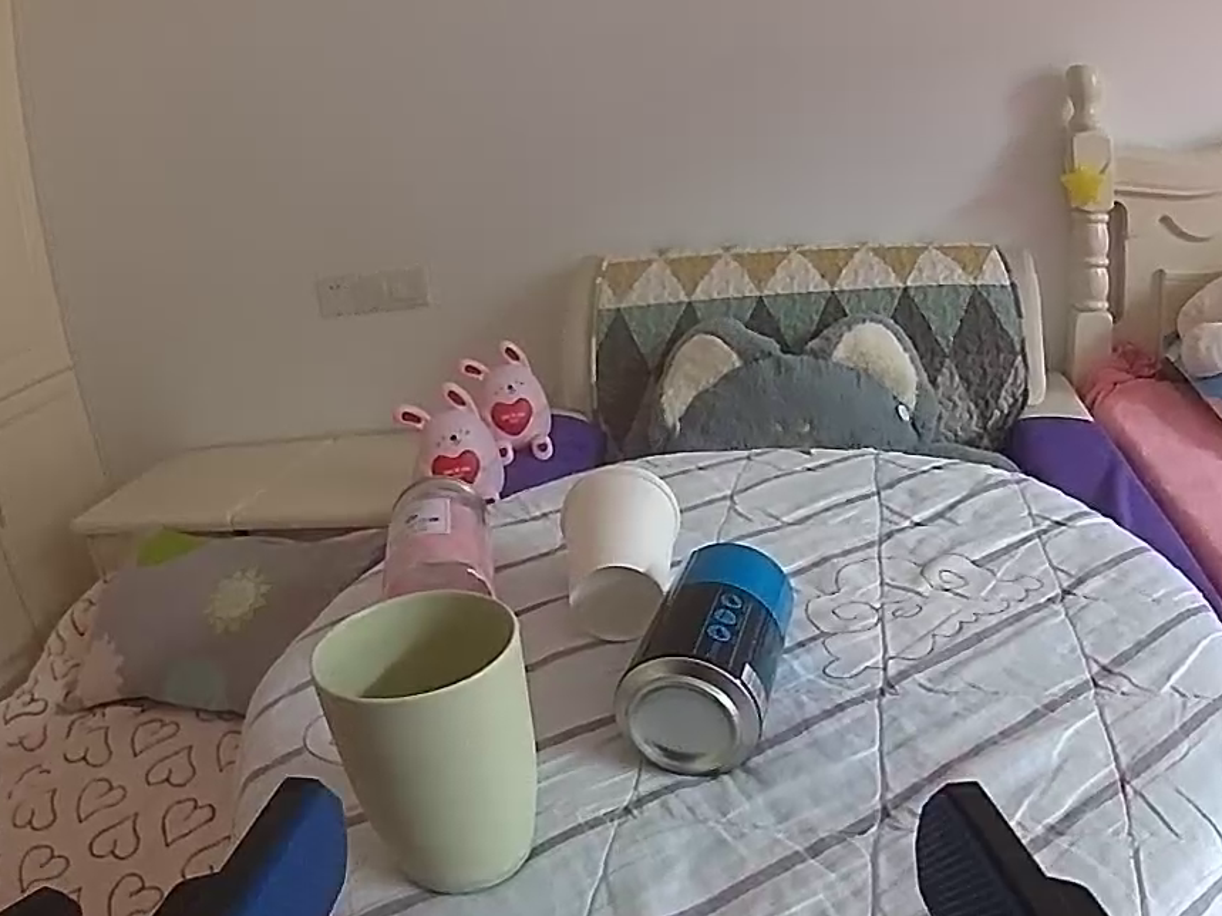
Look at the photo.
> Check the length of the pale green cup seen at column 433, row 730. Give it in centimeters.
11.7
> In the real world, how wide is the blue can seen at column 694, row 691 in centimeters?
6.0
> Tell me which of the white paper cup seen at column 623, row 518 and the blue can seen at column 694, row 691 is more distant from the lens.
white paper cup
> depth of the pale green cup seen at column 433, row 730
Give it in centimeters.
28.2
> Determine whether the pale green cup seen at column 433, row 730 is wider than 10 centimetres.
no
